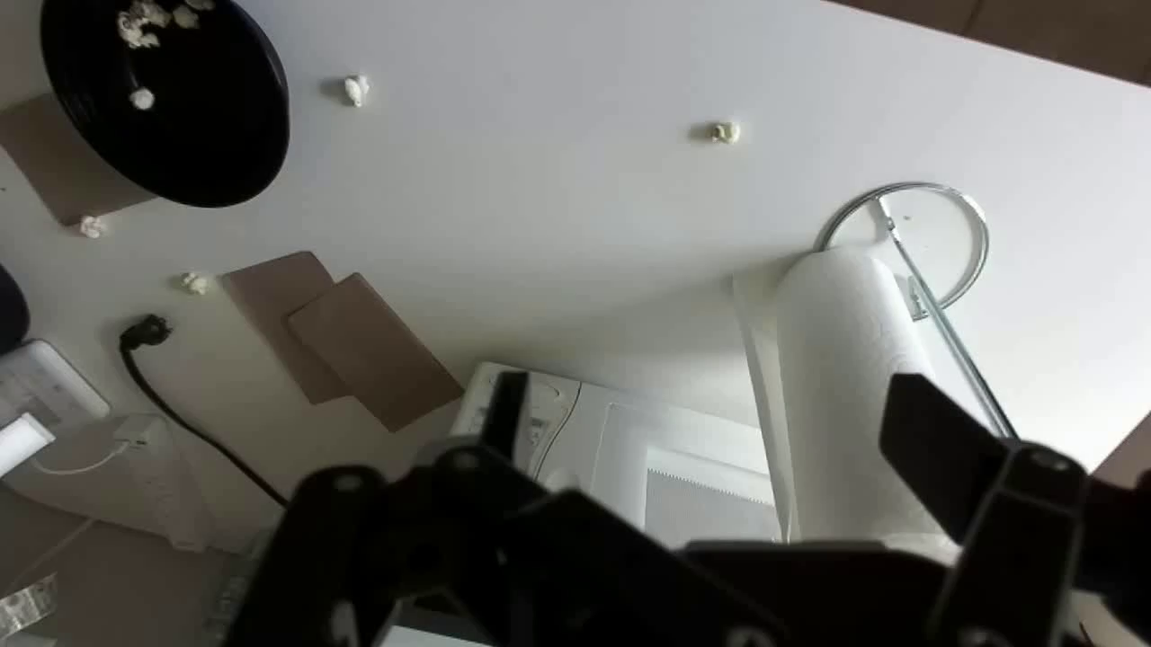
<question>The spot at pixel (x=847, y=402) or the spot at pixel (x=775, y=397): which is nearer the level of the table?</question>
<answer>The spot at pixel (x=775, y=397).</answer>
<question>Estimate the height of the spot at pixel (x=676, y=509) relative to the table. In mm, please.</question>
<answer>126 millimeters.</answer>
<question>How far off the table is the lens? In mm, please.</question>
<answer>501 millimeters.</answer>
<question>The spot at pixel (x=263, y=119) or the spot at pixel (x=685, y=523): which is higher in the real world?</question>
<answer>The spot at pixel (x=685, y=523).</answer>
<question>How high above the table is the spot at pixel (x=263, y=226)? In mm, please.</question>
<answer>0 millimeters.</answer>
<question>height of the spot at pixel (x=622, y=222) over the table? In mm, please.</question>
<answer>0 millimeters.</answer>
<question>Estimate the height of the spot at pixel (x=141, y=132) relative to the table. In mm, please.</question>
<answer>29 millimeters.</answer>
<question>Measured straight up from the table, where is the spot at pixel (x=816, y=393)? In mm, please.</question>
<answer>169 millimeters.</answer>
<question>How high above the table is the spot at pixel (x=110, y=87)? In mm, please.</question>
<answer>30 millimeters.</answer>
